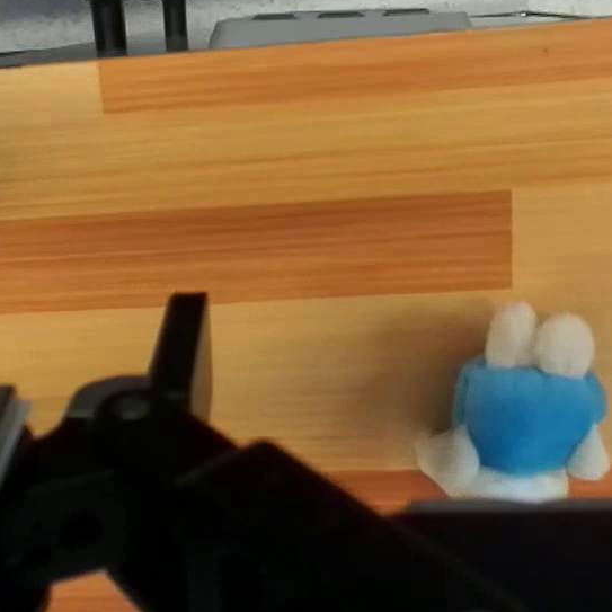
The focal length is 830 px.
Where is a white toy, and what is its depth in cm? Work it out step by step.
Location: (528, 419)
Edges: (452, 406), (605, 398)
Apparent size = √((605 − 452)² + (406 − 398)²) = 153 px
Actual size ≈ 4.4 cm
Depth = focal length × actual size ÷ apparent size = 830 × 4.4 ÷ 153 = 23.9 cm
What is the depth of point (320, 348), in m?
0.263
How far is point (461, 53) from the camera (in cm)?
23.5
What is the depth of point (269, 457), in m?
0.096
